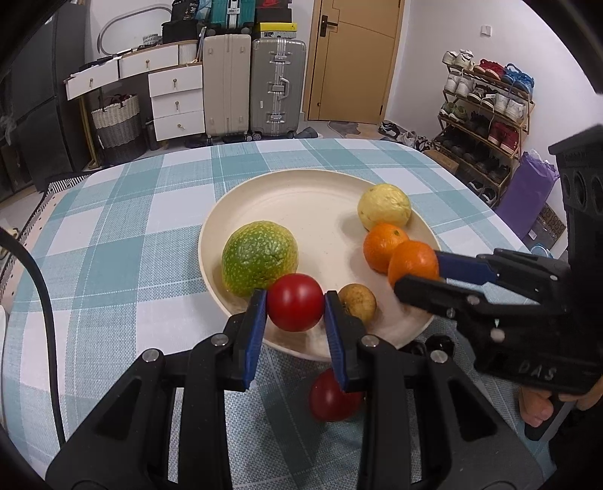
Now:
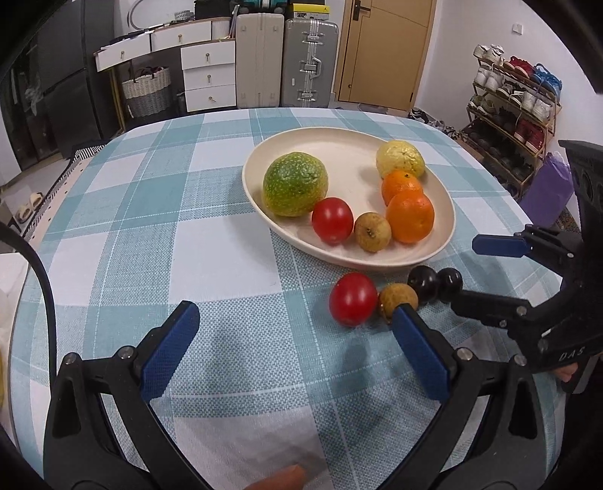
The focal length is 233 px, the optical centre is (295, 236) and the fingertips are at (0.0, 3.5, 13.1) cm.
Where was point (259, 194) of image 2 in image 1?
[219, 270]
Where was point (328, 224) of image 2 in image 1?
[290, 311]
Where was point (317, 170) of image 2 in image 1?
[283, 248]
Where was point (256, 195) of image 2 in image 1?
[216, 272]
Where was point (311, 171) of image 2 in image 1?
[274, 251]
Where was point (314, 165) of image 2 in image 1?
[280, 242]
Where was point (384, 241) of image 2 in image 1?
[367, 322]
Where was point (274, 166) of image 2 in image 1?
[231, 244]
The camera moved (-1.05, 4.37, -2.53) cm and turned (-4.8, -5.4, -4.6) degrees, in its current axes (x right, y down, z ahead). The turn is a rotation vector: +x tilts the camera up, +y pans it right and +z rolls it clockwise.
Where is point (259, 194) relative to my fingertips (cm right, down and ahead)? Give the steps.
Match in image 1: (219, 270)
Lens distortion: small
Corrected for the turn = (219, 270) rotated by (4.8, 5.4, 4.6) degrees = (241, 245)
Shift in y = 245 - 194 = 51 px
Pixels from centre = 245 - 236 = 9 px
Depth = (focal length * move down - pixels from centre * move ahead) / shift = (233 * 4.37 - 9 * (-2.53)) / 51 = (1018.21 - (-22.77)) / 51 = 1040.98 / 51 = 20.4 cm
Right of the camera = (x - centre x) * depth / focal length = (259 - 295) * 20.4 / 233 = -3.2 cm
Down from the camera = (y - centre y) * depth / focal length = (194 - 236) * 20.4 / 233 = -3.7 cm
From the fingertips = (right, down, depth) - fingertips = (-3.2, -3.7, 20.4) - (0.0, 3.5, 13.1) = (-3.2, -7.2, 7.3) cm
Between the fingers? no
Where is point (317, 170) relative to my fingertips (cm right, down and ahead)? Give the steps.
Match in image 1: (283, 248)
Lens distortion: small
Corrected for the turn = (283, 248) rotated by (4.8, 5.4, 4.6) degrees = (305, 228)
Shift in y = 228 - 170 = 58 px
Pixels from centre = 228 - 236 = -8 px
Depth = (focal length * move down - pixels from centre * move ahead) / shift = (233 * 4.37 - (-8) * (-2.53)) / 58 = (1018.21 - 20.24) / 58 = 997.97 / 58 = 17.2 cm
Right of the camera = (x - centre x) * depth / focal length = (317 - 295) * 17.2 / 233 = 1.6 cm
Down from the camera = (y - centre y) * depth / focal length = (170 - 236) * 17.2 / 233 = -4.9 cm
From the fingertips = (right, down, depth) - fingertips = (1.6, -4.9, 17.2) - (0.0, 3.5, 13.1) = (1.6, -8.4, 4.1) cm
Between the fingers? no
